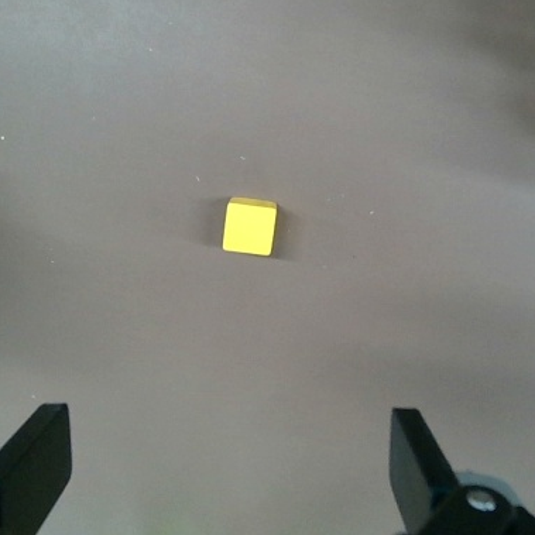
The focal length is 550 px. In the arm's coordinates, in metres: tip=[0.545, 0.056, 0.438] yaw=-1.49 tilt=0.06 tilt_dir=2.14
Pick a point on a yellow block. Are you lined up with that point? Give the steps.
Yellow block: pixel (250, 219)
Where the gripper would land: (279, 218)
Error right in the image ≈ -0.029 m
Error up in the image ≈ 0.006 m
Image right, in the arm's axes = (cos(yaw), sin(yaw)) = (cos(-1.49), sin(-1.49)) = (0.081, -0.997)
Image up, in the arm's axes = (-sin(yaw), cos(yaw)) = (0.997, 0.081)
Move = error right * image right + error up * image up = -0.029 * (0.081, -0.997) + 0.006 * (0.997, 0.081) = (0.004, 0.029) m
Target = tip + move = (0.545, 0.056) + (0.004, 0.029) = (0.549, 0.085) m
Length of the move = sqrt(0.004^2 + 0.029^2) = 0.029 m
Lined up (within 0.02 m)? 0.029 >= 0.02, so no
